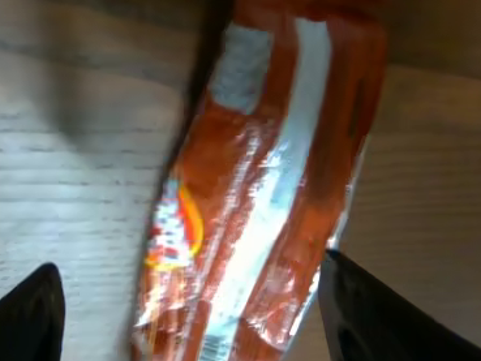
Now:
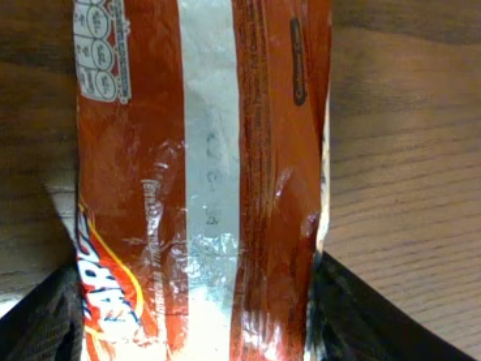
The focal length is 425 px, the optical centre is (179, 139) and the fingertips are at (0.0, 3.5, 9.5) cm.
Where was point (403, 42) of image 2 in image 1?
[442, 78]
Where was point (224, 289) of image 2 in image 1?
[263, 247]
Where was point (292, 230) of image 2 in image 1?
[319, 214]
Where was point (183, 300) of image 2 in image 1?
[230, 250]
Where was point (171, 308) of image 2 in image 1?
[219, 254]
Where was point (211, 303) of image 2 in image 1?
[250, 255]
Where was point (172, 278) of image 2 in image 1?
[229, 233]
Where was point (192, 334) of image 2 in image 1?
[227, 275]
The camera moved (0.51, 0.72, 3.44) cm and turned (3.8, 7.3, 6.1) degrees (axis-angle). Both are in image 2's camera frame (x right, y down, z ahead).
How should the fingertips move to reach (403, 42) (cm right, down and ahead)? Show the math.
Match in image 1: (442, 78)
Lens distortion: small
Without the rotation = (442, 78) rotated by (-3.8, -7.3, -6.1) degrees = (365, 87)
Shift in y = 87 - 42 = 45 px
Pixels from centre = 87 - 139 = -52 px
Depth = (focal length * move down - pixels from centre * move ahead) / shift = (425 * 0.72 - (-52) * 3.44) / 45 = (306 - (-178.88)) / 45 = 484.88 / 45 = 10.8 cm
Right of the camera = (x - centre x) * depth / focal length = (403 - 179) * 10.8 / 425 = 5.7 cm
Down from the camera = (y - centre y) * depth / focal length = (42 - 139) * 10.8 / 425 = -2.5 cm
From the fingertips = (right, down, depth) - fingertips = (5.7, -2.5, 10.8) - (0.0, 3.5, 9.5) = (5.7, -6.0, 1.3) cm
If I closed now, would that point be between the fingertips? no
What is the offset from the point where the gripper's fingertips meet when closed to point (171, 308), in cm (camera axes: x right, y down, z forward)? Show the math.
Match in image 1: (219, 254)
Lens distortion: small
Without the rotation = (219, 254) rotated by (-3.8, -7.3, -6.1) degrees = (179, 282)
Shift in y = 282 - 308 = -26 px
Pixels from centre = 282 - 139 = 143 px
Depth = (focal length * move down - pixels from centre * move ahead) / shift = (425 * 0.72 - 143 * 3.44) / (-26) = (306 - 491.92) / (-26) = -185.92 / (-26) = 7.2 cm
Right of the camera = (x - centre x) * depth / focal length = (171 - 179) * 7.2 / 425 = -0.1 cm
Down from the camera = (y - centre y) * depth / focal length = (308 - 139) * 7.2 / 425 = 2.9 cm
From the fingertips = (right, down, depth) - fingertips = (-0.1, 2.9, 7.2) - (0.0, 3.5, 9.5) = (-0.1, -0.6, -2.3) cm
If I closed now, would that point be between the fingertips? maybe
